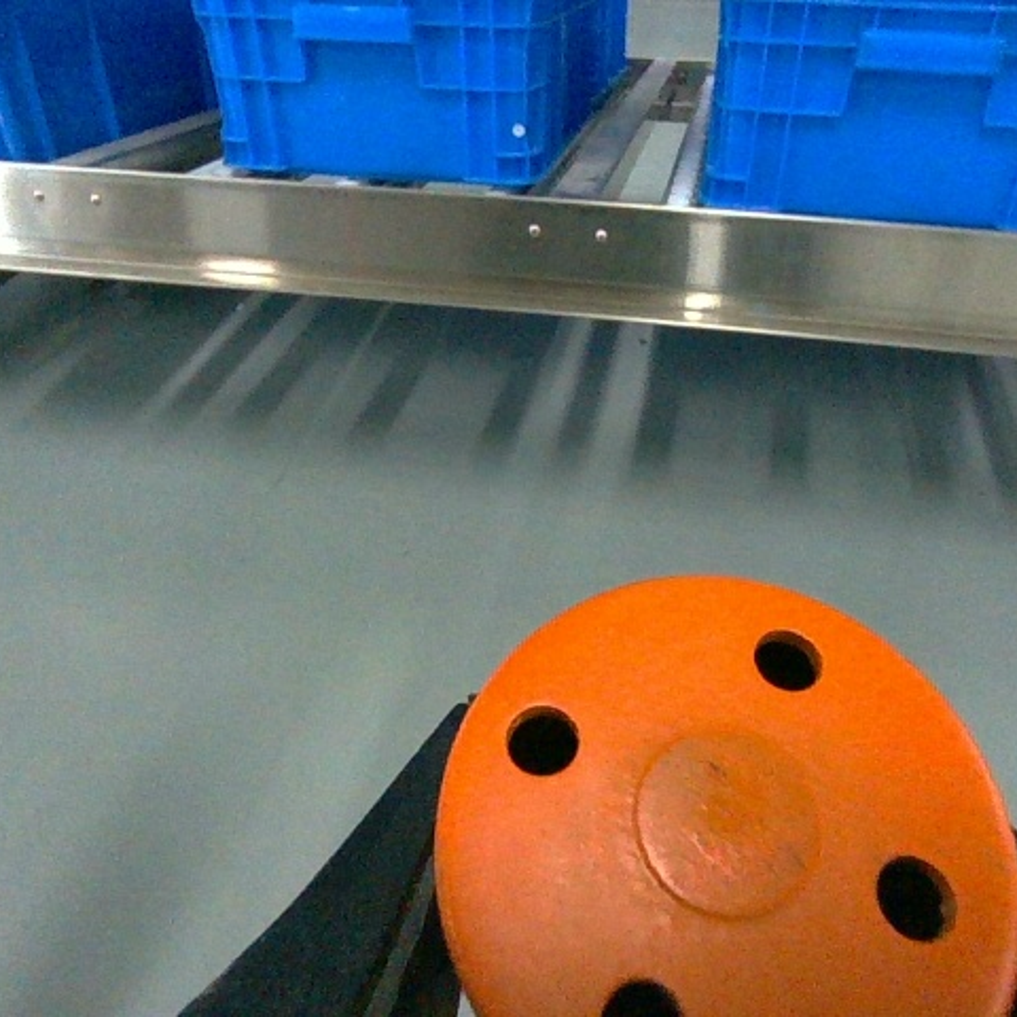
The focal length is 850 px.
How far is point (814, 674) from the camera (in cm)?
7.2
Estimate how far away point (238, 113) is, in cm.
78.3
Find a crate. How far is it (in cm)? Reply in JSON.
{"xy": [929, 111], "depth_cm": 65.5}
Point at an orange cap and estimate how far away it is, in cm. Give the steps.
Pixel: (717, 810)
Endpoints: (441, 797), (998, 797)
Size in the image = 998 − 441 = 557 px
True size ≈ 4.5 cm
Distance from the camera = focal length × true size ÷ size in the image = 850 × 4.5 ÷ 557 = 6.9 cm
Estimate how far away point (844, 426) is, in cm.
107.0
